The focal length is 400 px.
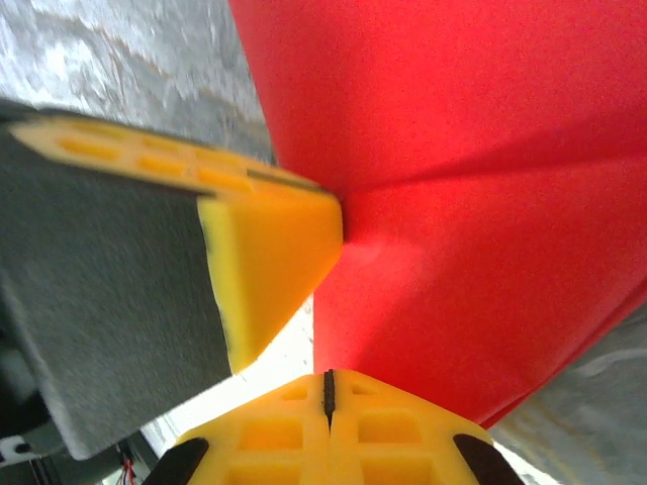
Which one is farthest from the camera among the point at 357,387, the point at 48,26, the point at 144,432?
the point at 144,432

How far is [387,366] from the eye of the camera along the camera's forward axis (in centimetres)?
9.8

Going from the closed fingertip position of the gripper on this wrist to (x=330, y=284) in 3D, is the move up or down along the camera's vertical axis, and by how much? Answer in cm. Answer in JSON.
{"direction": "up", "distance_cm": 2.4}

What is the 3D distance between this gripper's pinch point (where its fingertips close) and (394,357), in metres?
0.018

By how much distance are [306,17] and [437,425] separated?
0.283ft

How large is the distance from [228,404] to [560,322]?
161 mm

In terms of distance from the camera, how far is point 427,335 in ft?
0.285

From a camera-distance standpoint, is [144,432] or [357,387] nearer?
[357,387]

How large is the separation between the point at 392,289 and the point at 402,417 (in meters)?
0.029

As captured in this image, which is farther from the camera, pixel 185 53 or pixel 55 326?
pixel 185 53

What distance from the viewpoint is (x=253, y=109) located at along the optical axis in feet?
0.359

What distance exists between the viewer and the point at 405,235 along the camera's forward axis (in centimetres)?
8.4

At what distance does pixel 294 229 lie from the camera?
0.256 feet

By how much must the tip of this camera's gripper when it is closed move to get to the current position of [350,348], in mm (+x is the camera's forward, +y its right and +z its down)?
(14, 6, -7)

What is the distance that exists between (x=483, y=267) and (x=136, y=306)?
61 millimetres

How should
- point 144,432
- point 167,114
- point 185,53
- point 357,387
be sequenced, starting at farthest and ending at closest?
point 144,432 → point 167,114 → point 185,53 → point 357,387

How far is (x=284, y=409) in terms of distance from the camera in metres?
0.072

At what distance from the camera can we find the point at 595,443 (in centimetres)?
6.9

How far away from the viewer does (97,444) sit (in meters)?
0.073

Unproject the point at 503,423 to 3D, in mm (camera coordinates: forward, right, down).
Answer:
(81, 37, 37)

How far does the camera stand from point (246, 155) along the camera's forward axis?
0.387 ft

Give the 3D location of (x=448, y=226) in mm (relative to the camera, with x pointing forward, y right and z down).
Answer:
(76, 24, -3)

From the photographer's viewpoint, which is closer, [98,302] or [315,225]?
[98,302]

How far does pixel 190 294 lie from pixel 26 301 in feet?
0.077

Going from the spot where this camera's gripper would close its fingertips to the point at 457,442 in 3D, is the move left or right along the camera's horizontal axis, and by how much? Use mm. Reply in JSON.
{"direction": "right", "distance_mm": 19}

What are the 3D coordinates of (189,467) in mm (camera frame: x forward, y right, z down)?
(56, -19, 32)

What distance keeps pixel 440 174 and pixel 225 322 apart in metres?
0.048
